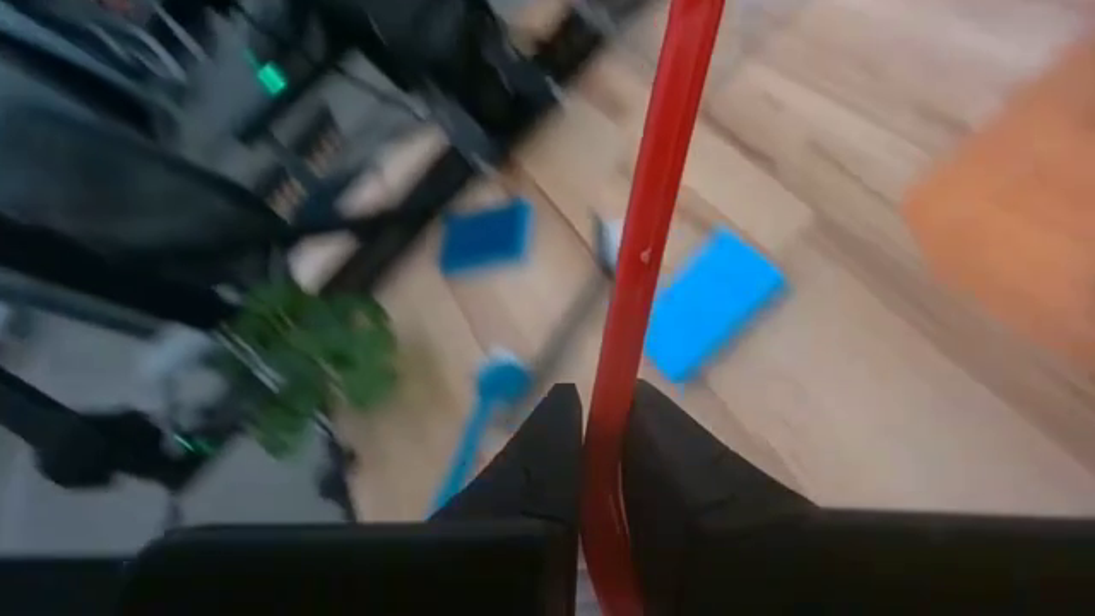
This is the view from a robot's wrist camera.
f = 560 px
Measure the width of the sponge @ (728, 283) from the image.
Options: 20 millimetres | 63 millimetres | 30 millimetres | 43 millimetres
63 millimetres

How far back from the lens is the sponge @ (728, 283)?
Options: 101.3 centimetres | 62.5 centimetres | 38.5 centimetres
38.5 centimetres

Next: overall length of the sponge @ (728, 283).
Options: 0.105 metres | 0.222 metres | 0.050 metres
0.105 metres

